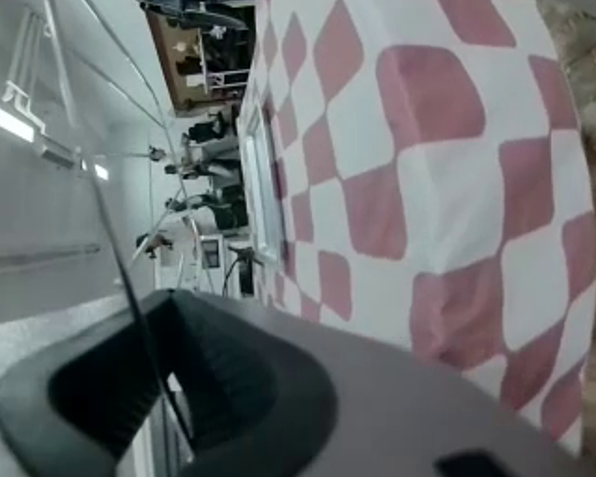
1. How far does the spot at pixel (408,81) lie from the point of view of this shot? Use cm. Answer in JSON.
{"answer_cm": 17.3}
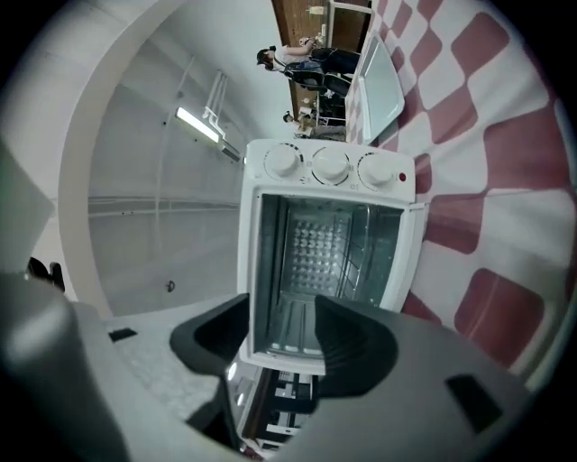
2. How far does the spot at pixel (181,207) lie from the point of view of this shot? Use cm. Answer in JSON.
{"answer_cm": 259.0}
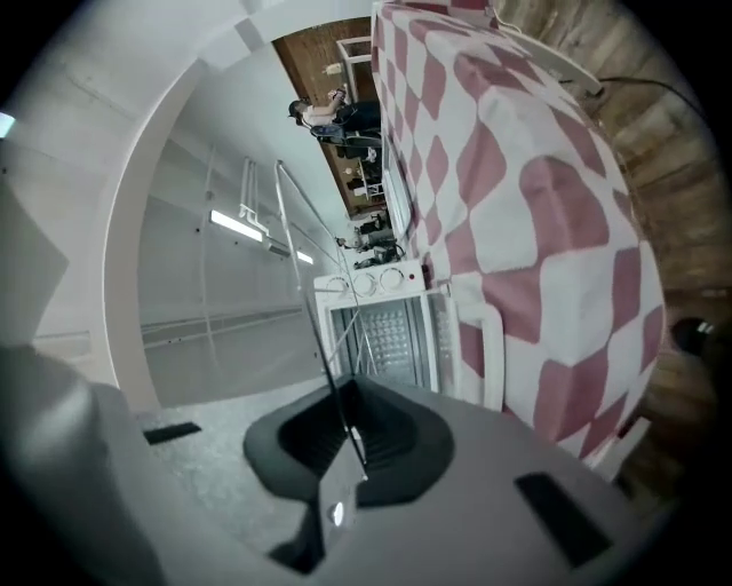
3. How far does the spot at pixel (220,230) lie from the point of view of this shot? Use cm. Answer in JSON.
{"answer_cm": 256.9}
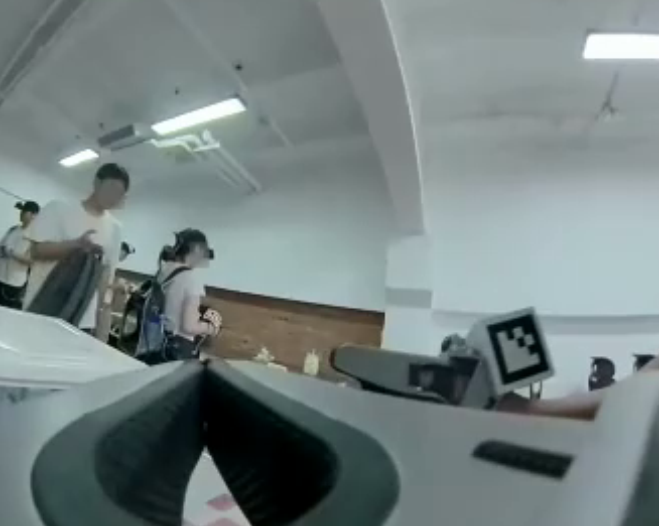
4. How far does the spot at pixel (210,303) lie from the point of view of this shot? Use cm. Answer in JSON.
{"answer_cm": 379.3}
